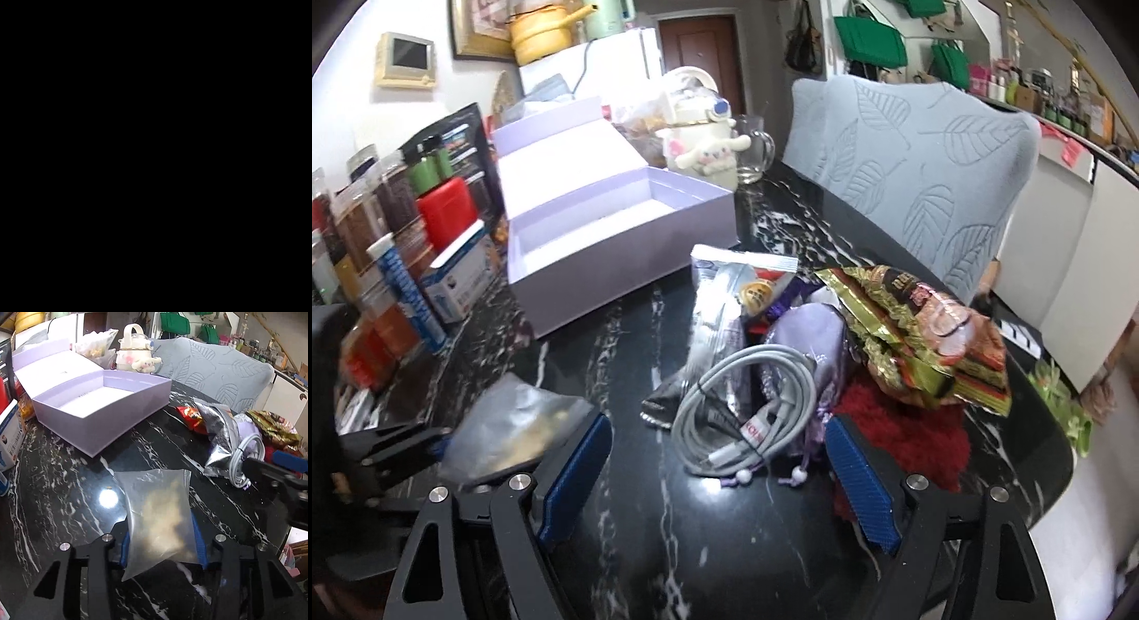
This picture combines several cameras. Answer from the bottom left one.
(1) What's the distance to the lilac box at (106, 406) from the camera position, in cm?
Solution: 16 cm, roughly.
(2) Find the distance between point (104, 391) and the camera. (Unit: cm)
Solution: Around 34 cm.
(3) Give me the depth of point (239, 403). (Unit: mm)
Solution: Close to 395 mm.
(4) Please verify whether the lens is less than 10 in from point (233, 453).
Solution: yes
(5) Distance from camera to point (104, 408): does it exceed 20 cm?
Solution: no
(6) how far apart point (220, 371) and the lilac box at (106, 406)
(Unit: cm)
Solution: It's about 49 cm.
